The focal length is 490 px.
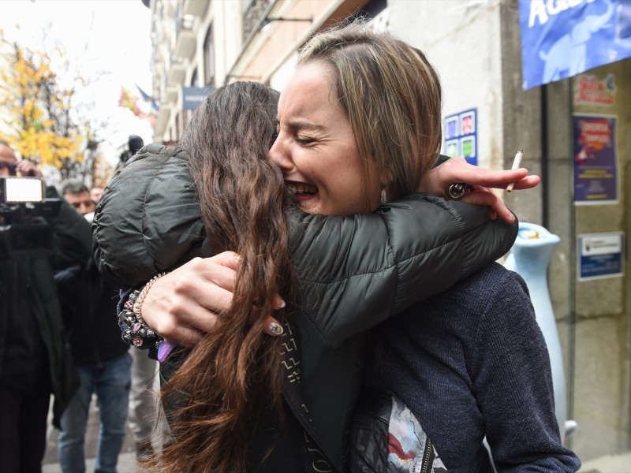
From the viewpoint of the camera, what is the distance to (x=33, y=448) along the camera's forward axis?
3119mm

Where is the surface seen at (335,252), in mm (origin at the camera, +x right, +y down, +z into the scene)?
(42, 34, 1021)

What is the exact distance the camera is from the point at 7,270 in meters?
2.91

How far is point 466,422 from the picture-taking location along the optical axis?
1.13m

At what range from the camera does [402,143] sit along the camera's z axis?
1229 mm

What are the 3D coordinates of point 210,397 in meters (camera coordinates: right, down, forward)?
(-0.22, 0.34, 1.03)

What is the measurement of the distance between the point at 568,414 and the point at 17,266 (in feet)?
12.1

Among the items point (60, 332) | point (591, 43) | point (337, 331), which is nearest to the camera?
point (337, 331)

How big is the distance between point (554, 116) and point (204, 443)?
3.11m

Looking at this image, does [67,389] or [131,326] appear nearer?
[131,326]

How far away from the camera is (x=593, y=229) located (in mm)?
3355

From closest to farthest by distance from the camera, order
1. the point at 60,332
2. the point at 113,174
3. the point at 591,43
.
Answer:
the point at 113,174 < the point at 591,43 < the point at 60,332

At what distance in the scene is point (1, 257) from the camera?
2.90m

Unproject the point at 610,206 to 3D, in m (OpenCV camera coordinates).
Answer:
(2.03, -0.20, 3.38)

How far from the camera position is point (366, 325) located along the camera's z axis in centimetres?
102

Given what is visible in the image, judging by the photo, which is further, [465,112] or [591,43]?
[465,112]

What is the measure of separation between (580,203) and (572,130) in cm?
49

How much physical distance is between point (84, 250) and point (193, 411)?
2641 mm

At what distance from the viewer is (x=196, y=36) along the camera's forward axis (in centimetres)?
1708

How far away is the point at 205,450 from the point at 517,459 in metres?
0.72

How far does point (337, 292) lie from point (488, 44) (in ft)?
9.11

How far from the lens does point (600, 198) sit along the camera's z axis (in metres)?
3.35

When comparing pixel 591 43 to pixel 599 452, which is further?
pixel 599 452
